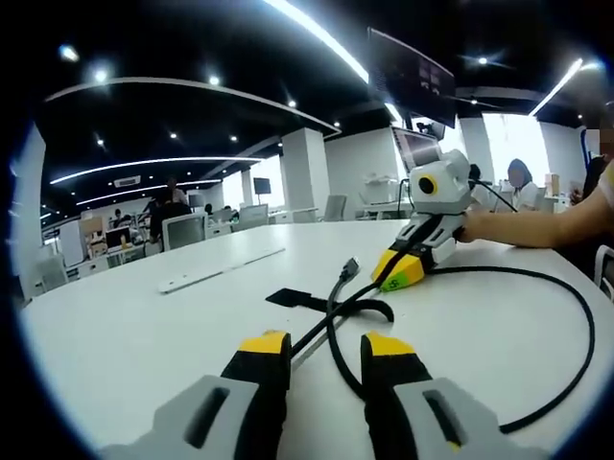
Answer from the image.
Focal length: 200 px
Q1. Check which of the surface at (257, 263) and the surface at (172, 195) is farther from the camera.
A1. surface at (172, 195)

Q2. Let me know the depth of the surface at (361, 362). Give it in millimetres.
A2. 102

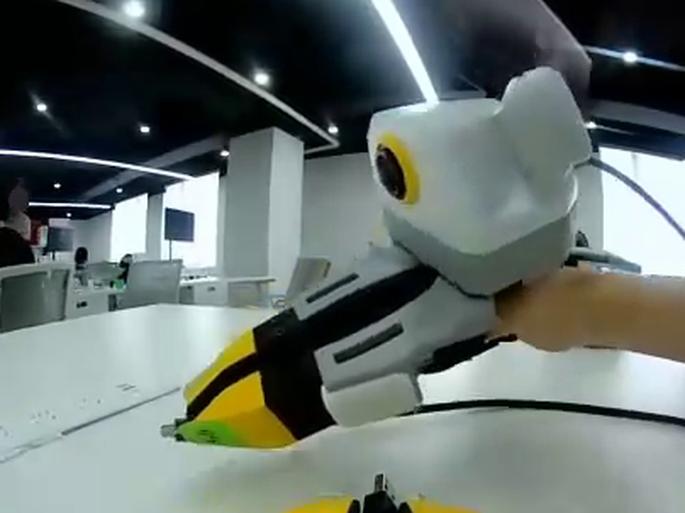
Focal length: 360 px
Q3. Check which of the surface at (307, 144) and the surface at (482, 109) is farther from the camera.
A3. surface at (307, 144)

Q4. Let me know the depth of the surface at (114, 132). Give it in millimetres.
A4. 3770

